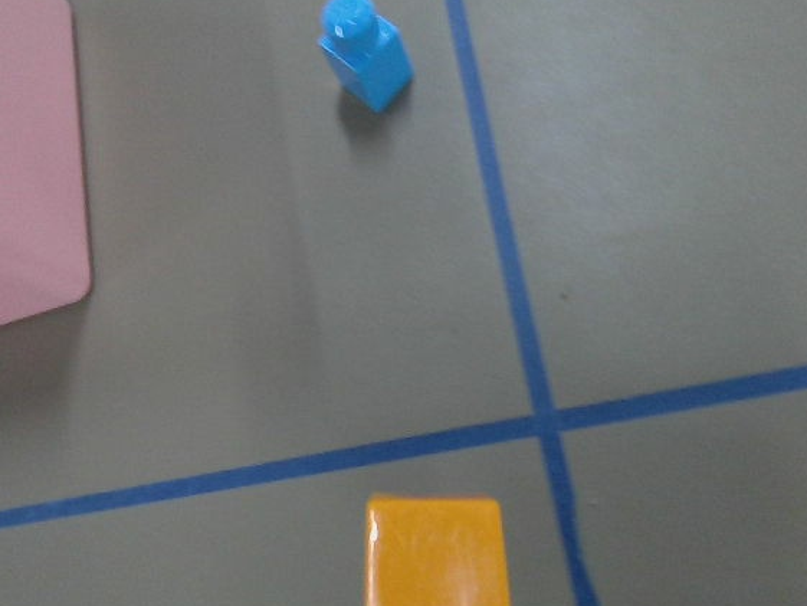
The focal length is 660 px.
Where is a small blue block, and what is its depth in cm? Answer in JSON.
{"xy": [361, 45], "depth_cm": 33.3}
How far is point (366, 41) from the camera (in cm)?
33.2
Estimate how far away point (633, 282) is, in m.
0.311
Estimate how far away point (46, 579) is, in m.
0.353
